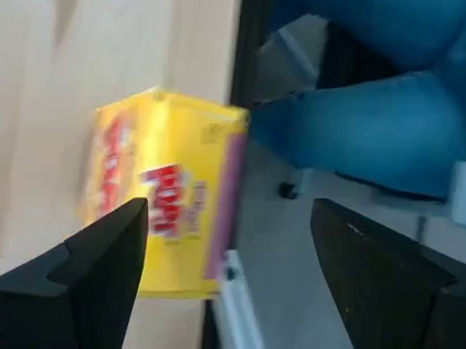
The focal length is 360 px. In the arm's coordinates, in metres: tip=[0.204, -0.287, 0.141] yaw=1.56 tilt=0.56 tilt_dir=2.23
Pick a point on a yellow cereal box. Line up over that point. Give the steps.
Yellow cereal box: at (168, 193)
Where the gripper would land: (204, 206)
Error right in the picture ≈ -0.013 m
Error up in the picture ≈ 0.005 m
Picture right, in the arm's axes = (cos(yaw), sin(yaw)) = (cos(1.56), sin(1.56)) = (0.011, 1.000)
Picture up, in the arm's axes = (-sin(yaw), cos(yaw)) = (-1.000, 0.011)
Move = error right × picture right + error up × picture up = -0.013 × (0.011, 1.000) + 0.005 × (-1.000, 0.011) = (-0.005, -0.013) m
Target = tip + move = (0.204, -0.287) + (-0.005, -0.013) = (0.199, -0.300) m
Distance to move = √((-0.005)² + (-0.013)²) = 0.014 m
Lined up to begin with (within 0.02 m)? 0.014 < 0.02, so yes
